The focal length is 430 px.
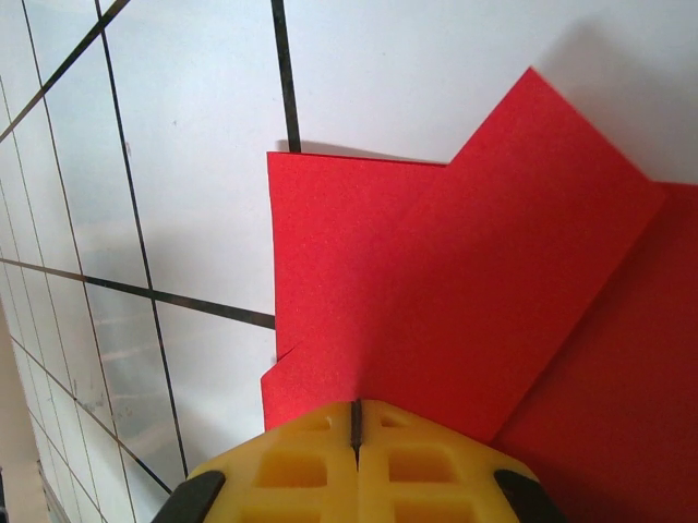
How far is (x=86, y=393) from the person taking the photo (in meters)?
0.294

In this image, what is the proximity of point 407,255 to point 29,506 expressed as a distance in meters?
0.781

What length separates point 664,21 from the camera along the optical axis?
47 millimetres

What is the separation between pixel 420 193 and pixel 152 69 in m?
0.106

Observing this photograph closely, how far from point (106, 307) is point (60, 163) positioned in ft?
0.267

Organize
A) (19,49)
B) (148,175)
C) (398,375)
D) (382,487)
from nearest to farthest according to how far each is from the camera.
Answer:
(382,487)
(398,375)
(148,175)
(19,49)

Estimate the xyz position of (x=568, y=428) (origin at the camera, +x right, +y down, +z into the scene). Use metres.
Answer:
(0.033, 0.024, 0.064)

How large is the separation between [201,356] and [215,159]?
7.0 cm

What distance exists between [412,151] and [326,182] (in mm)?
21

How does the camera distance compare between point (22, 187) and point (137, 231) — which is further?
point (22, 187)

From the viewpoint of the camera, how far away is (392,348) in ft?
0.276

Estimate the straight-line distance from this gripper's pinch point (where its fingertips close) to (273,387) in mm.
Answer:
31

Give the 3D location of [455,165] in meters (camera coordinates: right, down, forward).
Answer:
(0.017, -0.016, 0.067)

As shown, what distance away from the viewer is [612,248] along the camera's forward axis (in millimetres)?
55

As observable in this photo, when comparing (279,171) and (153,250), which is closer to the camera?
(279,171)

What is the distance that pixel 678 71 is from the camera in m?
0.047

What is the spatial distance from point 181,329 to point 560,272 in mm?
134

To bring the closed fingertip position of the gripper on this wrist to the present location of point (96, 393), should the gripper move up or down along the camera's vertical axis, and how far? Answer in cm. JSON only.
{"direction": "down", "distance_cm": 4.7}

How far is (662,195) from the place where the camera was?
0.050m

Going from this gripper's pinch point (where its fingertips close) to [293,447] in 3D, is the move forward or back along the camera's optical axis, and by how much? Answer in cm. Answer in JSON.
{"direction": "back", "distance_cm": 2.2}

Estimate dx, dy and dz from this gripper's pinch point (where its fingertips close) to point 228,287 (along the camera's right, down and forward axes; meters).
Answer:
(-0.037, -0.028, 0.033)

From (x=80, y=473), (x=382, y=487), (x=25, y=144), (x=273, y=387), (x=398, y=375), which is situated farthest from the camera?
(x=80, y=473)

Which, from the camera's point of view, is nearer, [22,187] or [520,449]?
[520,449]

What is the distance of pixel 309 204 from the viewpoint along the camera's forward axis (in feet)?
0.302

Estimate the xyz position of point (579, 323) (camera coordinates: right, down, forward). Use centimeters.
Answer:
(3.3, 0.8, 6.1)

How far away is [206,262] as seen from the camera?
0.433ft

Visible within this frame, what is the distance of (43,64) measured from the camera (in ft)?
0.700
